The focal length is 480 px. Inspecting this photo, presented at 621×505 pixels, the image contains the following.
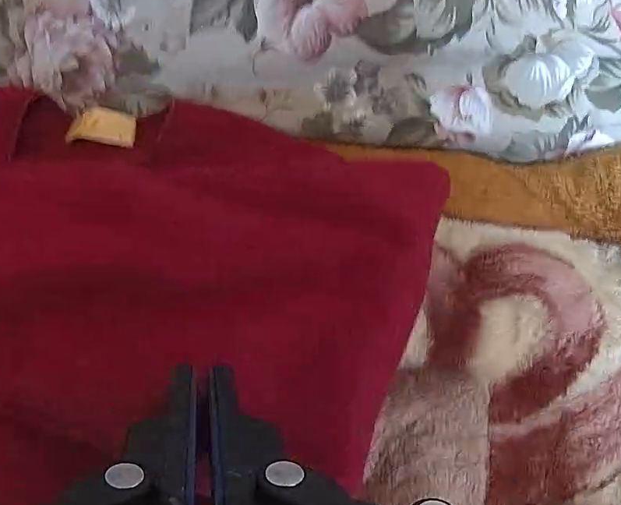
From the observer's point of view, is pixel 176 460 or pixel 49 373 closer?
pixel 176 460

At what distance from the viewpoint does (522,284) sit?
197mm

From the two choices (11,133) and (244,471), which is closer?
(244,471)

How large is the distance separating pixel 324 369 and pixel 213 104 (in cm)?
18.1

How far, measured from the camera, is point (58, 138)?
0.26 metres

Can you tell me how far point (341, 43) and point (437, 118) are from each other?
0.218 ft

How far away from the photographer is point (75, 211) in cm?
18.2

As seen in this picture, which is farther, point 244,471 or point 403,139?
point 403,139

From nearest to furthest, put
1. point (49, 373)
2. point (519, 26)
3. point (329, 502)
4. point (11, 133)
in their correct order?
point (329, 502)
point (49, 373)
point (519, 26)
point (11, 133)

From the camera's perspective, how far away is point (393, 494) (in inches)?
5.68

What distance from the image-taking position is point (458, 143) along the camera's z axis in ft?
0.85

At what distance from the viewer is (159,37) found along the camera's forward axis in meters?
0.24

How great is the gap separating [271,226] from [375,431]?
0.271 feet

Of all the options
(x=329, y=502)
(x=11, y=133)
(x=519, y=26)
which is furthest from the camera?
(x=11, y=133)

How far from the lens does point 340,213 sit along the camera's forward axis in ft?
0.58

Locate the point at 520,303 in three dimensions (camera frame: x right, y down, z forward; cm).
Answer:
(9.1, 2.1, 19.1)

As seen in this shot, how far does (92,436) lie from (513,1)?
26.9cm

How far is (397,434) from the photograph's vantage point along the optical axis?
15.8 cm

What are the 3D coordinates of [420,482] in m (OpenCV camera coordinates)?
(0.041, 0.076, 0.147)

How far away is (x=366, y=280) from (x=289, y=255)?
2.8cm

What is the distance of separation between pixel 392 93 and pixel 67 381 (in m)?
0.21

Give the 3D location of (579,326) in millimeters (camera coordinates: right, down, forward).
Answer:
(118, 30, 182)

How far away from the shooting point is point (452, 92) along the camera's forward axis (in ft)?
0.81
